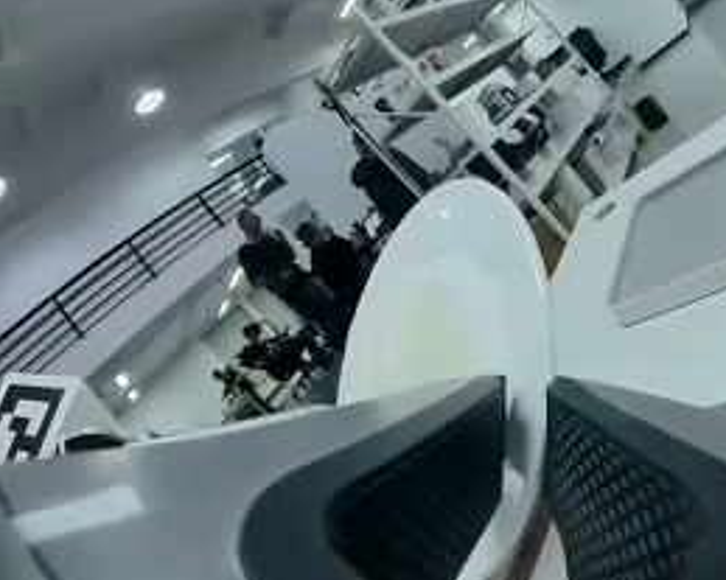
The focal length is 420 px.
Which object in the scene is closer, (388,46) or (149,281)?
(388,46)

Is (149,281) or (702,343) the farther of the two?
(149,281)

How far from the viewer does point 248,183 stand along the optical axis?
7640 mm

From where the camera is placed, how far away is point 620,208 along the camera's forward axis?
1.969ft

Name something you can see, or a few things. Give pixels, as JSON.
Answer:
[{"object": "plate", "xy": [455, 306]}]

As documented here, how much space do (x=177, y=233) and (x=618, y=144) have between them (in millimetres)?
6608

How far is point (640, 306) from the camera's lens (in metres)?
0.368

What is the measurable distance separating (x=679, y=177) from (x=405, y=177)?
5.912ft

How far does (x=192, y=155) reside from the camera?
727.4cm

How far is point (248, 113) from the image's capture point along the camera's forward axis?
771.7 centimetres

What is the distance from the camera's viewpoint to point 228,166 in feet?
24.736

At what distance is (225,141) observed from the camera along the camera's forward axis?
756.3cm

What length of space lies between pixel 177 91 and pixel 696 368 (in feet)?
24.917

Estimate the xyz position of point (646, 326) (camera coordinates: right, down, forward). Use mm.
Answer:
(274, 50, 364)

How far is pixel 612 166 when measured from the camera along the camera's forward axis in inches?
88.16

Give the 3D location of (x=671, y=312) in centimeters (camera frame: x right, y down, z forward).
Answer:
(28.8, 3.7, 34.0)

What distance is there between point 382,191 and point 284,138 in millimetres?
5705
